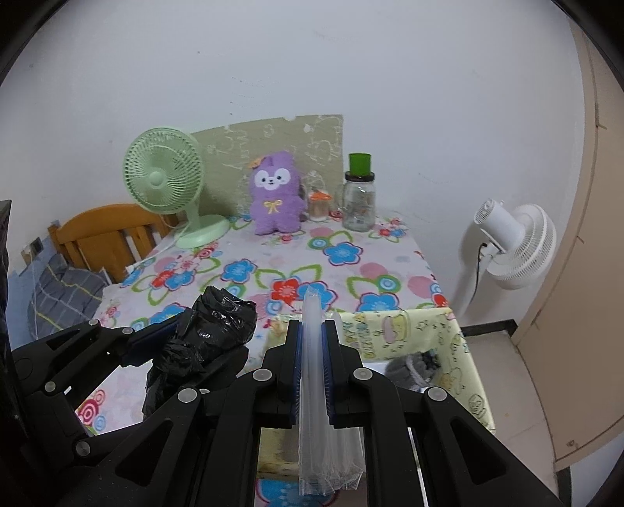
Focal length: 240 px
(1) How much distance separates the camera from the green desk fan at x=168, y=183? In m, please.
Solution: Roughly 0.441 m
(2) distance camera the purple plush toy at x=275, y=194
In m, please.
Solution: Roughly 0.566 m
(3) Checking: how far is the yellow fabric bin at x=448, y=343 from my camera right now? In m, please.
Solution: Roughly 0.215 m
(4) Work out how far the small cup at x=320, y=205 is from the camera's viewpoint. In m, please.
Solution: Roughly 0.617 m
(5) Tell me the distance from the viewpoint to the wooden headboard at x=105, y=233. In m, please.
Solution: Roughly 0.727 m
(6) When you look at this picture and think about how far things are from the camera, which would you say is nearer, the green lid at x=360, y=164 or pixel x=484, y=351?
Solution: The green lid at x=360, y=164
